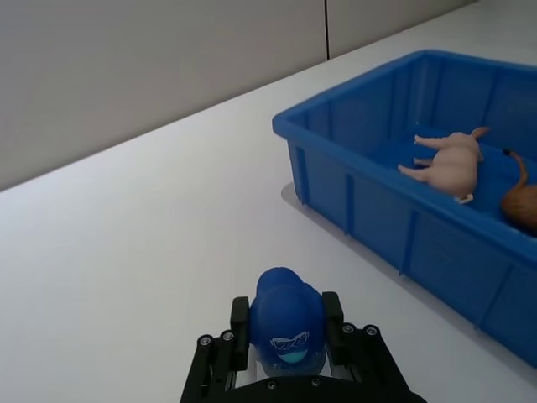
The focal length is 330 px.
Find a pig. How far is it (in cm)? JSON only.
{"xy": [448, 160], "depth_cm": 22.6}
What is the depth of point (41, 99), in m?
0.341
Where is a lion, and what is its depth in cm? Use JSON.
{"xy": [522, 205], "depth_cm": 20.1}
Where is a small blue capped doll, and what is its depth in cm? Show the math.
Position in the image: (287, 327)
Edges: (250, 322), (325, 320)
Size in pixels = √((325 − 250)² + (322 − 320)²) = 75 px
Real size ≈ 3.4 cm
Depth = focal length × real size ÷ size in pixels = 330 × 3.4 ÷ 75 = 15.0 cm
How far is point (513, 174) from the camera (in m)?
0.250
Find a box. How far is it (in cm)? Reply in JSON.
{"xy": [352, 167], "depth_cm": 17.3}
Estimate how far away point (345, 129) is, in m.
0.265
